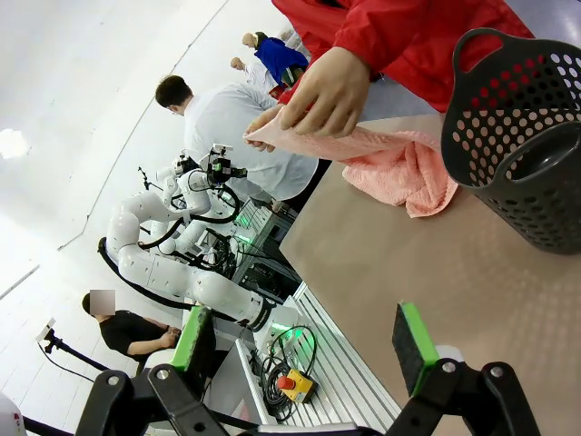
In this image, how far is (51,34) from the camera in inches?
98.23

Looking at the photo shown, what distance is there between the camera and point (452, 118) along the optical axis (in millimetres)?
405

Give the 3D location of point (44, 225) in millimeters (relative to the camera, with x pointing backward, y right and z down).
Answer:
(-2957, -2775, 17)

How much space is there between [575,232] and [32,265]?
342.8cm

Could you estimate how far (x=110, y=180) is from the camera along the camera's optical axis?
3250 mm

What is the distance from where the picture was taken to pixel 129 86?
3.05m

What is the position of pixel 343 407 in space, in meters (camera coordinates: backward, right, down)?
(-0.741, 0.132, 0.466)

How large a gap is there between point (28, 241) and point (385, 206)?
3391mm

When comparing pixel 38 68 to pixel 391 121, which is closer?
pixel 391 121

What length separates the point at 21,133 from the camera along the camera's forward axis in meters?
2.72

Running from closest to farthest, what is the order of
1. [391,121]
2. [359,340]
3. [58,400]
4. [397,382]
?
[397,382] < [359,340] < [391,121] < [58,400]

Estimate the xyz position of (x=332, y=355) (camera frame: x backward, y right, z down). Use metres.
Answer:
(-0.892, 0.118, 0.379)

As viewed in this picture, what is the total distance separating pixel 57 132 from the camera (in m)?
2.90

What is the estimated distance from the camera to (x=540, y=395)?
11.03 inches

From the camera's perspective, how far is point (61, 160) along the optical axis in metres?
3.00

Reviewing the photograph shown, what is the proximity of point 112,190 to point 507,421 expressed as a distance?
3.85m

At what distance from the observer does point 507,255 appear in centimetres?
43.8

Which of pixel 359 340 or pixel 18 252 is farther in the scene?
pixel 18 252

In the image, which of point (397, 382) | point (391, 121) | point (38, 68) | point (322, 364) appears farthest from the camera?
point (38, 68)

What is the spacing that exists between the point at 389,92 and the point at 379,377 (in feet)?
11.28

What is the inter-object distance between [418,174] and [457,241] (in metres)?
0.18

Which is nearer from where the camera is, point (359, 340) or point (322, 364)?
point (359, 340)

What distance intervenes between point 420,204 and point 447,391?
595 millimetres
